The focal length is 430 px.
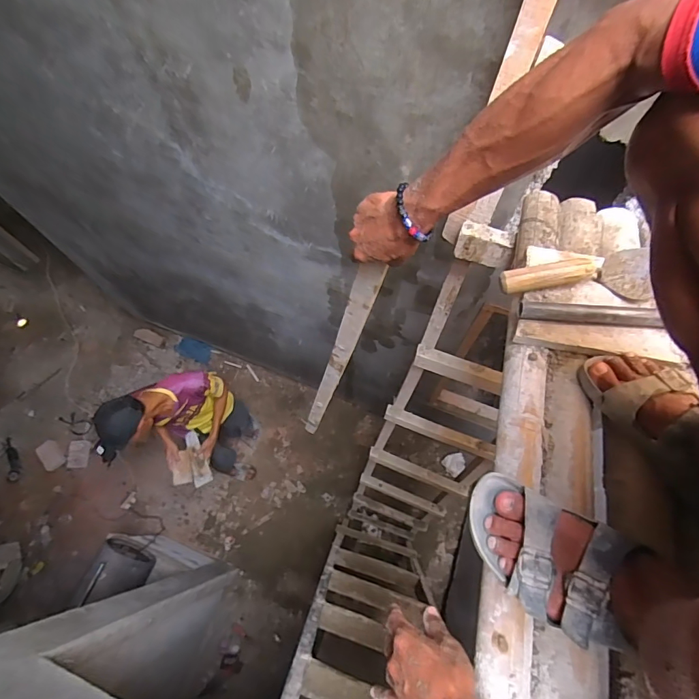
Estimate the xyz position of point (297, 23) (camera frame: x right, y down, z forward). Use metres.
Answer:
(-0.097, -0.605, 0.789)

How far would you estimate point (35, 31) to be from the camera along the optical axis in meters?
1.116

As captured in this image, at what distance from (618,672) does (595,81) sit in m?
0.546

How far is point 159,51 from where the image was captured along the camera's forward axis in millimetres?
1002

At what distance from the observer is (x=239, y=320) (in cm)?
259.8

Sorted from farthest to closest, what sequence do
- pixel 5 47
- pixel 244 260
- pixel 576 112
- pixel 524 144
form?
1. pixel 244 260
2. pixel 5 47
3. pixel 524 144
4. pixel 576 112

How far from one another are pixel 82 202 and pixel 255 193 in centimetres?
117.9

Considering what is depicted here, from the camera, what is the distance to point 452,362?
1114mm

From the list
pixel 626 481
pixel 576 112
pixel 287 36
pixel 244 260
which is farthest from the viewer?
pixel 244 260

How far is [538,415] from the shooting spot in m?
0.545

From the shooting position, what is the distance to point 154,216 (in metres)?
1.813

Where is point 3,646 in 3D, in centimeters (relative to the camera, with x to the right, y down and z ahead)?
(-90.8, 77.7, 111.5)

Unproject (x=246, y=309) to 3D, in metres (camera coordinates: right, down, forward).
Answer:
(-0.582, -0.225, 2.400)

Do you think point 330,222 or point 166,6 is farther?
point 330,222

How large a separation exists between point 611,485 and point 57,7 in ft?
4.910

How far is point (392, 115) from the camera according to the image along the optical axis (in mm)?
880

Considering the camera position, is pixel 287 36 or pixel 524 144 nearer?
pixel 524 144

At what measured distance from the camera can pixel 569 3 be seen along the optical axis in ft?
1.977

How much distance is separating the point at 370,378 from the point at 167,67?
1.851m

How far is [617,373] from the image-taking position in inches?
21.97

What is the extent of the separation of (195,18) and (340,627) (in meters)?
1.775

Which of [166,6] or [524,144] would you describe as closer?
[524,144]

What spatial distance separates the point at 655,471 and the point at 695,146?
1.241 feet
